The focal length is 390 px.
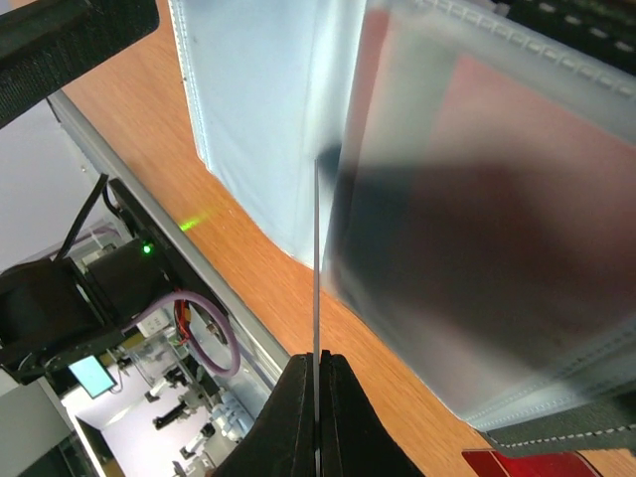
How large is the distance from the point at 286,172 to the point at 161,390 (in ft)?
13.617

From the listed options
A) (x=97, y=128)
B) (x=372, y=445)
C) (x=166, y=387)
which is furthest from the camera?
(x=166, y=387)

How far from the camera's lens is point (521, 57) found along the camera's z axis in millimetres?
46

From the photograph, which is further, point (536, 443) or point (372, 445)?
point (536, 443)

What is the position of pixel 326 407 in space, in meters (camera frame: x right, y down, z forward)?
(0.002, 0.031, 0.071)

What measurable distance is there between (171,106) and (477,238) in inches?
6.19

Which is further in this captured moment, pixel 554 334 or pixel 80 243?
pixel 80 243

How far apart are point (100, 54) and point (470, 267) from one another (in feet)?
0.323

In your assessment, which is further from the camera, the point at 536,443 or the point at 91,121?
the point at 91,121

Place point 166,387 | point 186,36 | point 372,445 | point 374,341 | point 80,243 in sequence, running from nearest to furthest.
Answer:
point 372,445 < point 186,36 < point 374,341 < point 80,243 < point 166,387

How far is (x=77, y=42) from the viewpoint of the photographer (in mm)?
90

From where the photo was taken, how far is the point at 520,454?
103 millimetres

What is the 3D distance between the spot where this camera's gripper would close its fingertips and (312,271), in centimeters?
6.1

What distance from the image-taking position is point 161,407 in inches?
137.48

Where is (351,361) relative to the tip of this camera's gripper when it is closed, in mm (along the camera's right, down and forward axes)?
(15, 21, 77)

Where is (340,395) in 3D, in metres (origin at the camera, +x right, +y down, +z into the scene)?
(0.005, 0.029, 0.071)

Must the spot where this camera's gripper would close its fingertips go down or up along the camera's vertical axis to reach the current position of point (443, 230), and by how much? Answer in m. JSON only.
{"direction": "up", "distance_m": 0.035}

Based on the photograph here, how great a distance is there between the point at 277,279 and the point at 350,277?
0.085 m

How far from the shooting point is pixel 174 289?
36.3cm

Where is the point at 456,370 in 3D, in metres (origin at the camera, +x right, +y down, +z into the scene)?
(0.035, 0.033, 0.095)

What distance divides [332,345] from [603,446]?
0.115 metres

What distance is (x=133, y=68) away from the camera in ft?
0.625

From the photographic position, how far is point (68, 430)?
2.869 feet

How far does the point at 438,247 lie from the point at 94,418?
432.8 centimetres

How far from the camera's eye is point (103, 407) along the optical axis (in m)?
3.520

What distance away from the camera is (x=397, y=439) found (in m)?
0.179

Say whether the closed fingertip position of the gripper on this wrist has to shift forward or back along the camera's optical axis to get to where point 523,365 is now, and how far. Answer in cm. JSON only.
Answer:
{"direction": "back", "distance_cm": 2.0}
